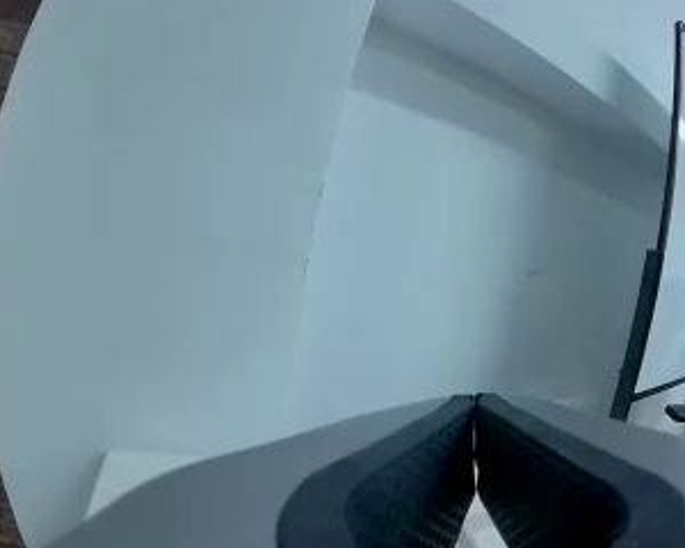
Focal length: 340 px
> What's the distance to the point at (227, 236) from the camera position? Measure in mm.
Around 418 mm.
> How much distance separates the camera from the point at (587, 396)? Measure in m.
Approximately 0.941 m.
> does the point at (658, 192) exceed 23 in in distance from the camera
Yes.
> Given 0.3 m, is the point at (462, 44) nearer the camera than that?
No.
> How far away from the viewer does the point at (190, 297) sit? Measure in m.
0.424 m or so.
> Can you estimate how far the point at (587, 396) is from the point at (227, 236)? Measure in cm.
Roughly 116.7 cm.
